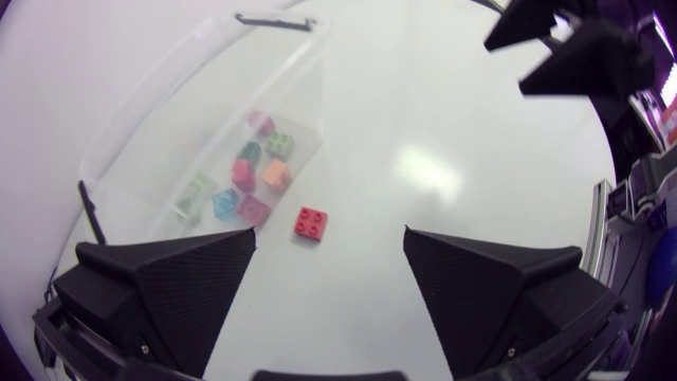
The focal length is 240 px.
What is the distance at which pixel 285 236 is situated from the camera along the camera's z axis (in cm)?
28.8

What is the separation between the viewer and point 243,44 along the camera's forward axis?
0.905 ft

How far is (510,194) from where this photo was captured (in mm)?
274

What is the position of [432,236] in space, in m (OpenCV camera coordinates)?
(0.038, 0.024, 0.080)

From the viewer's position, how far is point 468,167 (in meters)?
0.301

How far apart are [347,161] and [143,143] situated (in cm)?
26.9

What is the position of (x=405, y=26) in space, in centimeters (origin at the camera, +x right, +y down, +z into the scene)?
(18.2, -34.3, 47.0)

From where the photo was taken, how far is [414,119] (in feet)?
1.134

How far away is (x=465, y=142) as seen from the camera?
1.046 feet

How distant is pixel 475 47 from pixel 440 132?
0.306 metres

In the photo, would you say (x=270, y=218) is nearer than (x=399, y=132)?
Yes

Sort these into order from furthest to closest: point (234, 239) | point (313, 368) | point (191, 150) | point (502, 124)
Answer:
point (502, 124), point (191, 150), point (313, 368), point (234, 239)

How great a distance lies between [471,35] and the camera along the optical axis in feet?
1.476

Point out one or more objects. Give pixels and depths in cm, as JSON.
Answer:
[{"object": "red brick", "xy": [309, 223], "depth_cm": 27.2}, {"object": "container", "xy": [160, 106], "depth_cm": 22.7}]

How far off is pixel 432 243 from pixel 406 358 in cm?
23.2

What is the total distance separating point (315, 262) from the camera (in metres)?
0.269

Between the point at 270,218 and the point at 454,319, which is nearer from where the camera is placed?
the point at 454,319

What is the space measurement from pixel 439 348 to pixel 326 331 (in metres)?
0.138
